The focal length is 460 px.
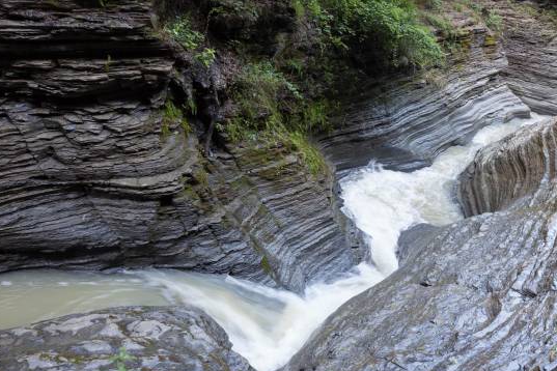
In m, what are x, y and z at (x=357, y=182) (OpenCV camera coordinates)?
(1.70, -0.06, 9.91)

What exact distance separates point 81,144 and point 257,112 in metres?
2.84

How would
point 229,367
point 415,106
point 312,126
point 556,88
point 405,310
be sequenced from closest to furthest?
point 229,367, point 405,310, point 312,126, point 415,106, point 556,88

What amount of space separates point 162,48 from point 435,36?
8663mm

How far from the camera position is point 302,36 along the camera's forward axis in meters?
8.54

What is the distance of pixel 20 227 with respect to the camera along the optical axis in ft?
17.1

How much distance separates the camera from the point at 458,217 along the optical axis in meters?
9.09

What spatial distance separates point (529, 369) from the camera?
10.6 feet

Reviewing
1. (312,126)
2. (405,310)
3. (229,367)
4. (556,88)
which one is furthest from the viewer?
(556,88)

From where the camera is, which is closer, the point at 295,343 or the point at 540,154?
the point at 295,343

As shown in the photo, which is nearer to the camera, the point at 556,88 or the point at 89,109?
the point at 89,109

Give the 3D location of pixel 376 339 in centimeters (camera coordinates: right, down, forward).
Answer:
(99, 156, 463)

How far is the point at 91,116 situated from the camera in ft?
18.0

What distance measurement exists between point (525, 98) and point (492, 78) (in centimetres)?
180

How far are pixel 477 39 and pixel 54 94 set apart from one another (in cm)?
1214

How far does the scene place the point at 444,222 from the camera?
8.88 meters

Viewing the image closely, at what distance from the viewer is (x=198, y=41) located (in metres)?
6.49

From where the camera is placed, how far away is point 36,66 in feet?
16.6

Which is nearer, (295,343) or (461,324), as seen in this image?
(461,324)

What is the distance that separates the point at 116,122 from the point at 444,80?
9161mm

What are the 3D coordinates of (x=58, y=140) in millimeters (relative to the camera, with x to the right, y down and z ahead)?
(-2514, -516, 5324)

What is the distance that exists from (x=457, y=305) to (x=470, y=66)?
395 inches

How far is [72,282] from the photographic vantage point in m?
5.38
